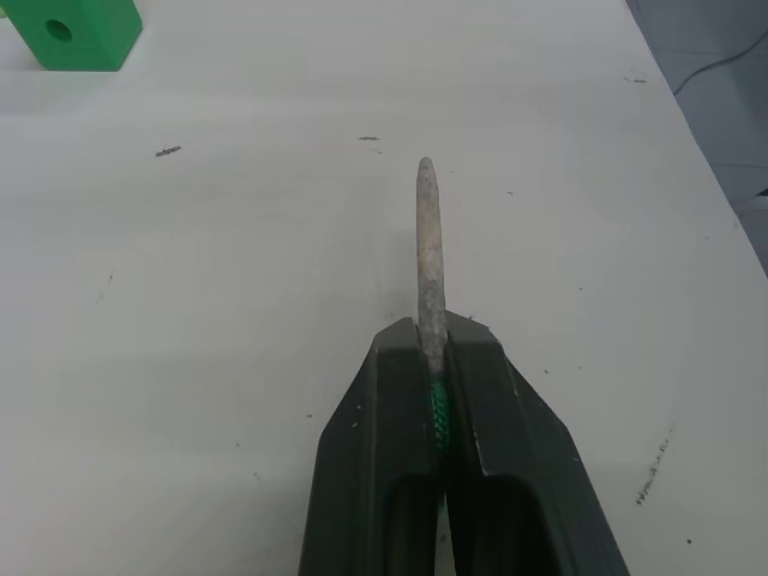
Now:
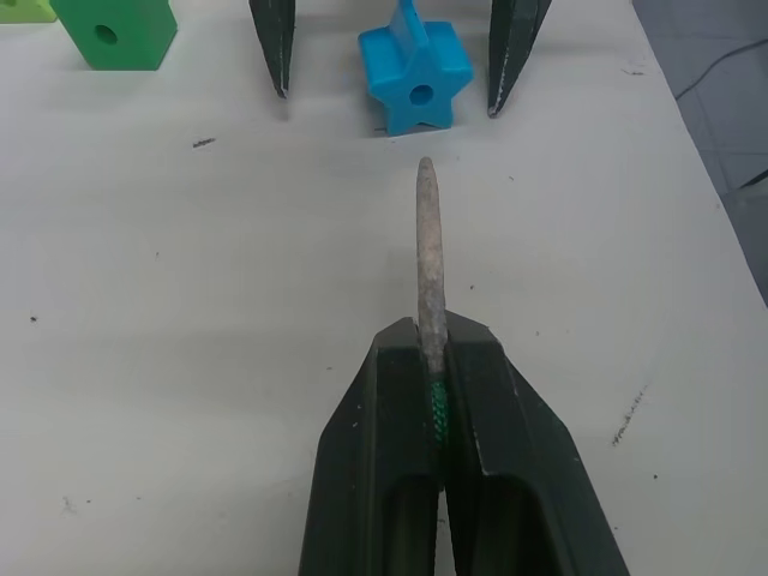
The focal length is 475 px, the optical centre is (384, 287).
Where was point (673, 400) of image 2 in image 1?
[703, 445]
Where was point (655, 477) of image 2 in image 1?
[687, 542]
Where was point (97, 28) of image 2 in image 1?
[49, 23]
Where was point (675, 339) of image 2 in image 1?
[699, 372]
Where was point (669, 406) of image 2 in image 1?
[698, 452]
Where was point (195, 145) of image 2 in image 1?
[158, 154]
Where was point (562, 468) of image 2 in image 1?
on the gripper
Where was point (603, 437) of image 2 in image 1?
[627, 491]
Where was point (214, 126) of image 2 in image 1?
[181, 133]
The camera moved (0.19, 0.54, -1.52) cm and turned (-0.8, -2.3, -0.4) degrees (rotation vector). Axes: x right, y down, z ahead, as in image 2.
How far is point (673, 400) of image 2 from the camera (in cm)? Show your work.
Same point in image 1: (703, 445)
Lens distortion: small
Corrected for the turn = (703, 445) rotated by (0.8, 2.3, 0.4) degrees = (729, 444)
Parallax in x = 729 − 673 = 56 px
Pixels from centre = 729 − 384 = 345 px
Depth = (focal length × move right − pixels from centre × move ahead) ÷ parallax = (475 × 0.19 − 345 × (-1.52)) ÷ 56 = (90.25 − (-524.4)) ÷ 56 = 614.65 ÷ 56 = 11.0 cm
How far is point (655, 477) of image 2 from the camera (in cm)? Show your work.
Same point in image 1: (687, 542)
Lens distortion: small
Corrected for the turn = (687, 542) rotated by (0.8, 2.3, 0.4) degrees = (710, 542)
Parallax in y = 542 − 477 = 65 px
Pixels from centre = 542 − 287 = 255 px
Depth = (focal length × move down − pixels from centre × move ahead) ÷ parallax = (475 × 0.54 − 255 × (-1.52)) ÷ 65 = (256.5 − (-387.6)) ÷ 65 = 644.1 ÷ 65 = 9.9 cm
